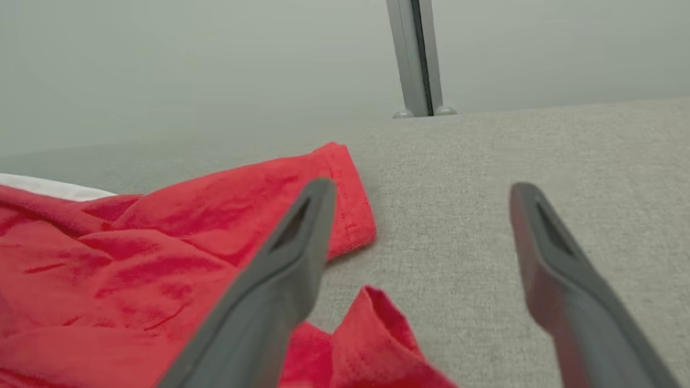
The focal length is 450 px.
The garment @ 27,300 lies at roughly 26.0 cm from the camera.
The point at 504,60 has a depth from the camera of 62.8 cm.
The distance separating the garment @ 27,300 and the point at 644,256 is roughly 32.1 cm.
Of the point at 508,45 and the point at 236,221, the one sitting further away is the point at 508,45.
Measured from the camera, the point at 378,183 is 32.3 cm away.
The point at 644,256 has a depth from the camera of 20.9 cm.
